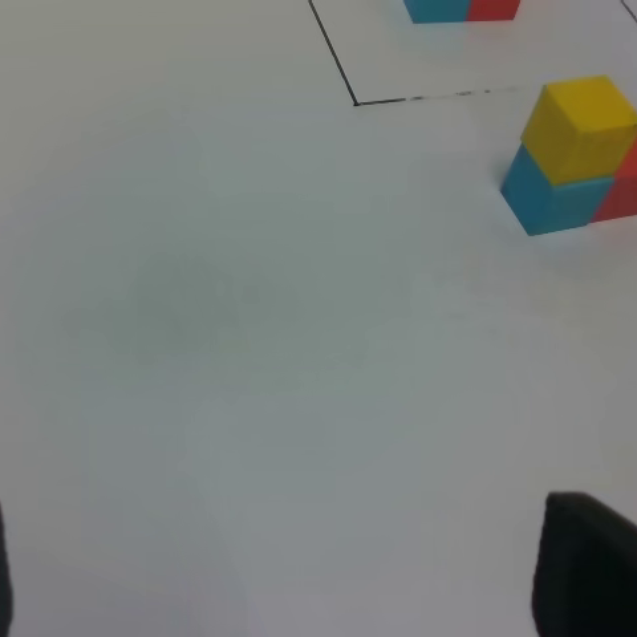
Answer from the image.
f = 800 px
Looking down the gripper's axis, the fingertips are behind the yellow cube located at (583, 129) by thirty-one centimetres.
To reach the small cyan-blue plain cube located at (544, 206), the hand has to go right.
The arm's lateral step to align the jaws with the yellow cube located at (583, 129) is sixteen centimetres to the right.
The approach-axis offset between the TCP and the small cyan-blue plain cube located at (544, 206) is thirty-four centimetres.
